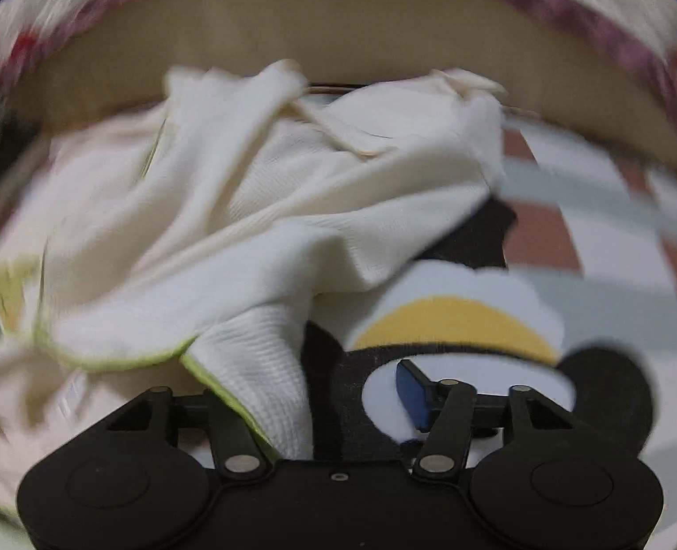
Looking through the camera, the mat at pixel column 586, row 236 is about 21.0 centimeters away.
The range from the camera to the spot at column 213, row 401 is 8.1 centimeters.
The spot at column 402, row 262 and the spot at column 274, row 131 differ in depth, and the closer of them is the spot at column 402, row 262.
The estimated depth of the spot at column 536, row 358 from the camera is 15.0 centimeters.
From the lens, the spot at column 536, row 142 is about 29.0 centimeters away.
In the real scene, the spot at column 143, row 115 and the mat at pixel column 586, row 236 are separated by 52.7 centimeters, point to point.
The spot at column 383, row 467 is at a depth of 5.4 centimeters.
